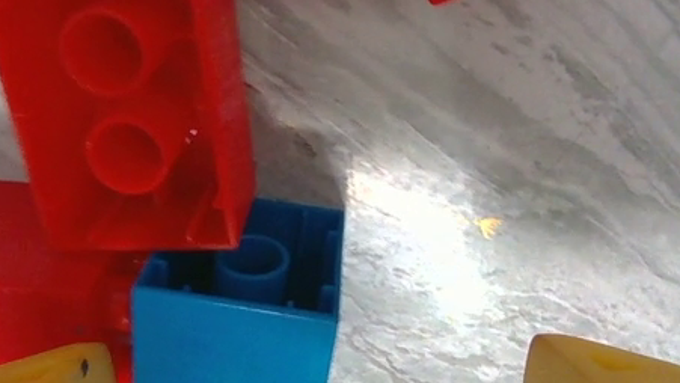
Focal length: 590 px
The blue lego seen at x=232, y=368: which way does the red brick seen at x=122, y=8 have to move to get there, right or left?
Right.
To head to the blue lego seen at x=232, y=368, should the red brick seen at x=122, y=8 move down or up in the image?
Down.
